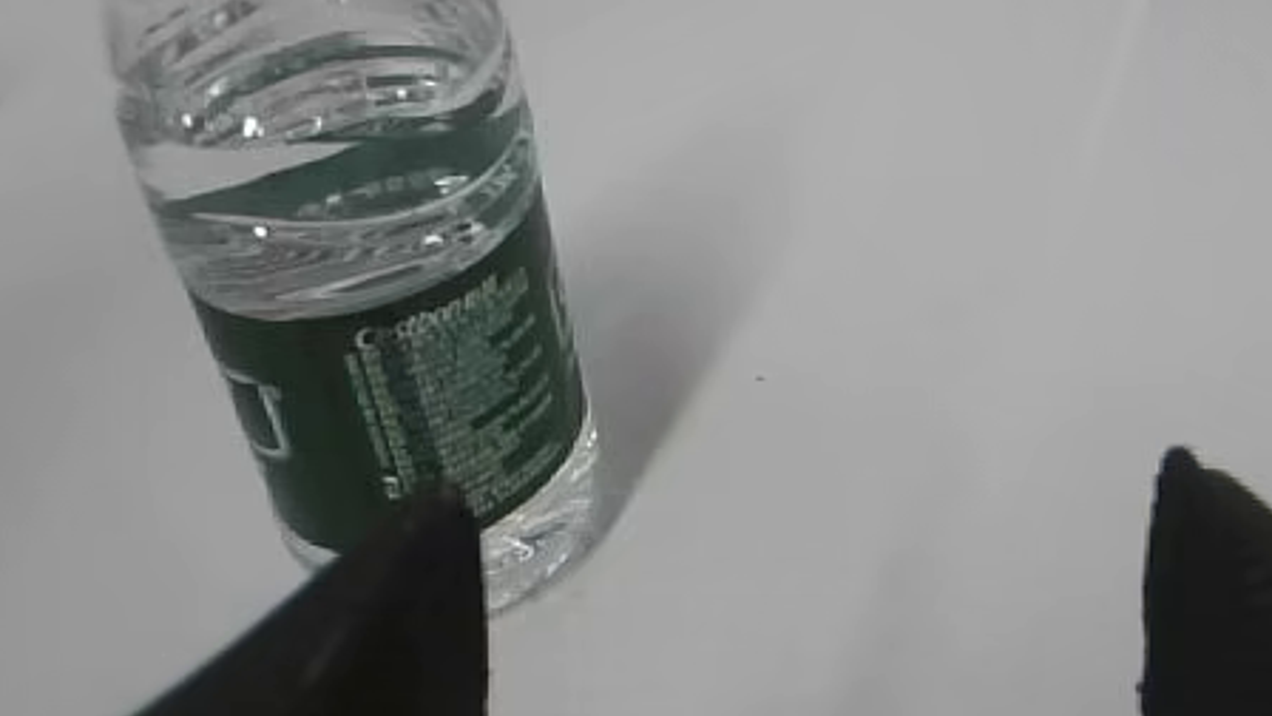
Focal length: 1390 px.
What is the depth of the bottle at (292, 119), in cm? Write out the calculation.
True span: about 5.7 cm
Edges: (130, 160), (519, 63)
Apparent span = sqrt((519 - 130)^2 + (160 - 63)^2) = 401 px
Distance from the camera = focal length * true span / apparent span = 1390 * 5.7 / 401 = 19.8 cm
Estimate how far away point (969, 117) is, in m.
0.394
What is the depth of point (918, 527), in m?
0.276
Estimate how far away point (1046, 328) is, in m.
0.321
